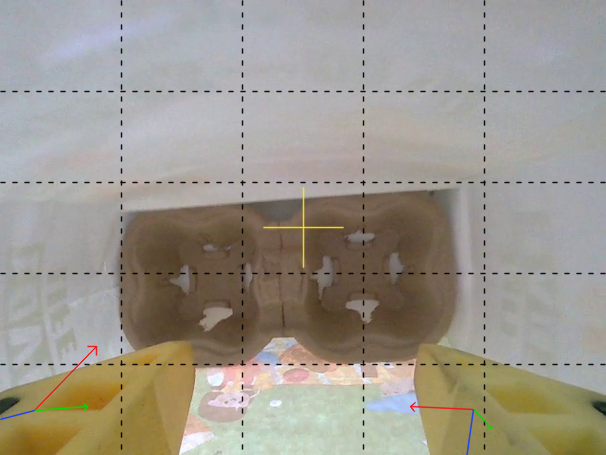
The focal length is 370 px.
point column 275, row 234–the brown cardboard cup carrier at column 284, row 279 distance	2.9 cm
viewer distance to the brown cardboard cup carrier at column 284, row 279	23.5 cm
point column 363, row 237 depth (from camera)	26.4 cm
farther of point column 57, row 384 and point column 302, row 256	point column 302, row 256
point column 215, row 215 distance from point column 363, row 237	10.4 cm
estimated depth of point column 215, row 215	24.0 cm
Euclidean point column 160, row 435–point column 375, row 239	20.6 cm
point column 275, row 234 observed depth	23.5 cm
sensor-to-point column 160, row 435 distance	7.4 cm
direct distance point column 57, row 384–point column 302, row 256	17.2 cm
